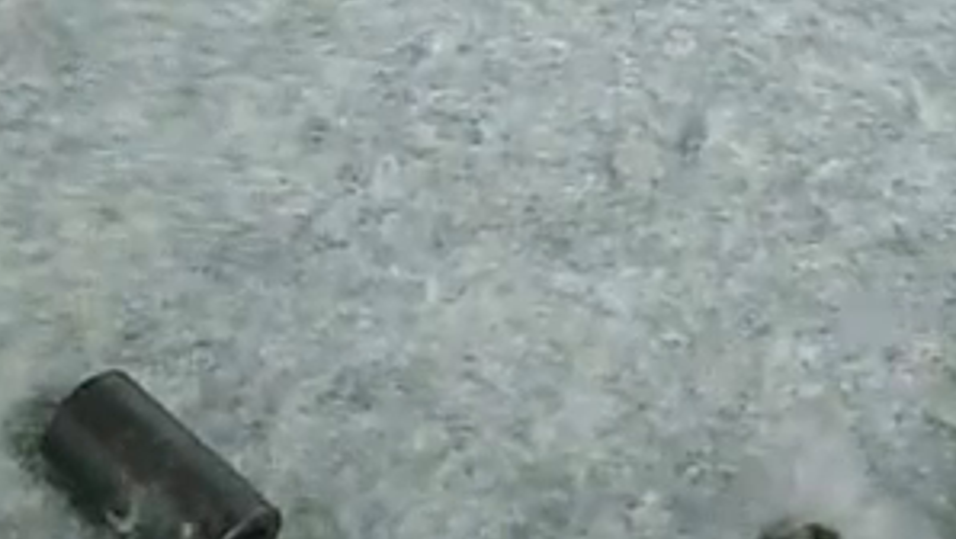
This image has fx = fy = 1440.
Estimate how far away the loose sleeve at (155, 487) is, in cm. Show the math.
Real size: about 1.7 cm
Opposite edges: (116, 533), (197, 441)
Size in pixels = sqrt((197 - 116)^2 + (533 - 441)^2) = 123 px
Distance = focal length * real size / size in pixels = 1440 * 1.7 / 123 = 19.9 cm
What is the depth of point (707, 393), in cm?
22.8
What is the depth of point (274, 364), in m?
0.23
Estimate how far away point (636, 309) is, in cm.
23.9
